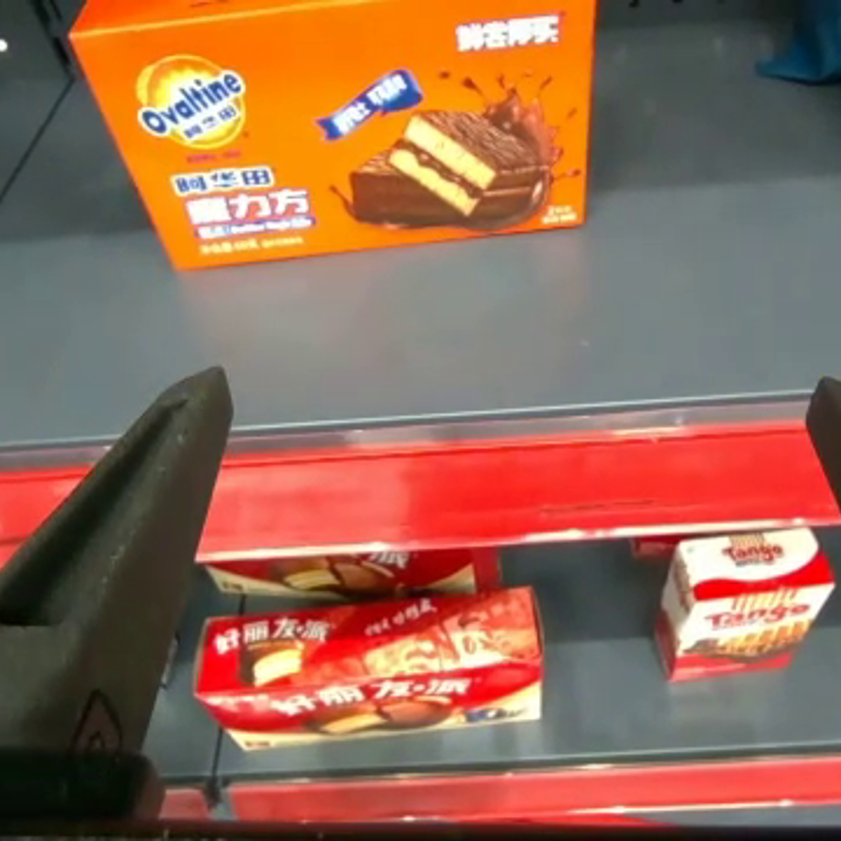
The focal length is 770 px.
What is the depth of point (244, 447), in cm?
26.5
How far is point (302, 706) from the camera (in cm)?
54.8
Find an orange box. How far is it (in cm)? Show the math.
Position in the image: (330, 124)
Endpoints: (113, 134), (587, 134)
Size in the image = 587 - 113 = 474 px
Actual size: about 17.6 cm
Depth = focal length * actual size / size in the image = 770 * 17.6 / 474 = 28.6 cm
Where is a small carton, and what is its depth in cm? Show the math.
Position in the image: (367, 575)
Endpoints: (219, 585), (499, 568)
Size in the image = sqrt((499 - 219)^2 + (585 - 568)^2) = 281 px
Actual size: about 24.8 cm
Depth = focal length * actual size / size in the image = 770 * 24.8 / 281 = 68.0 cm
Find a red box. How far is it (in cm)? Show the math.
Position in the image: (414, 664)
Endpoints: (196, 688), (540, 652)
Size in the image = sqrt((540 - 196)^2 + (688 - 652)^2) = 346 px
Actual size: about 23.9 cm
Depth = focal length * actual size / size in the image = 770 * 23.9 / 346 = 53.2 cm
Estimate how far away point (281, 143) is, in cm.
28.5
